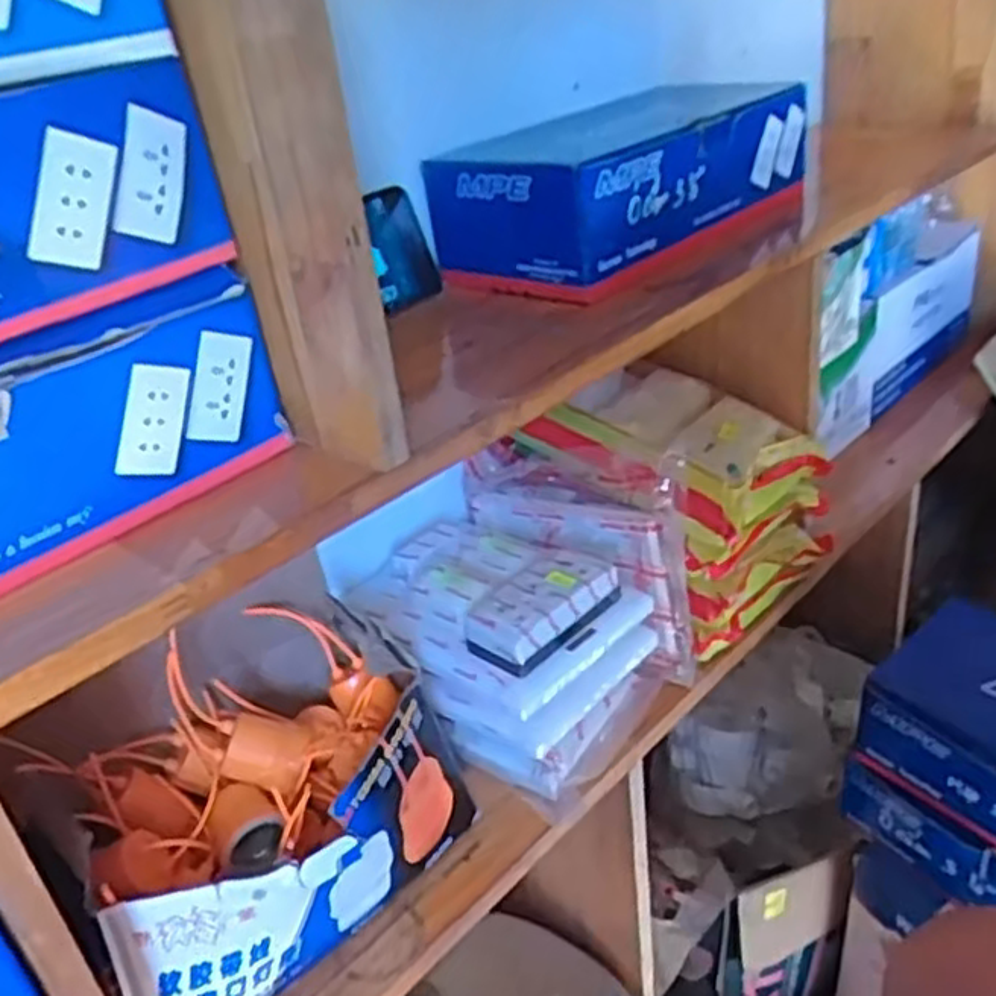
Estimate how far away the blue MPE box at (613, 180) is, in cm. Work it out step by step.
Opposite edges: (433, 243), (807, 126)
Physical span ≈ 29.5 cm
Apparent span = √((807 − 433)² + (243 − 126)²) = 392 px
Focal length ≈ 940 px
Depth = focal length × physical span ÷ apparent span = 940 × 29.5 ÷ 392 = 70.7 cm
